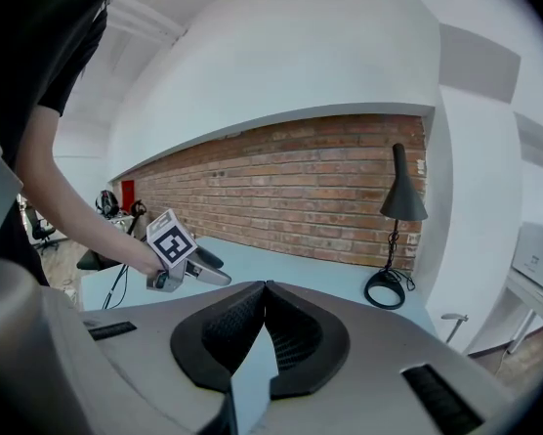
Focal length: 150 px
From where this photo was taken, how far away is the spot at <359, 189> in inches? Answer in JSON. -> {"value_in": 22.4}
The spot at <247, 138> — depth in inches? Answer in JSON. -> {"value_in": 29.6}
Along the viewing direction, how far away is the spot at <157, 144> in inches? Answer in JSON. -> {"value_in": 38.7}
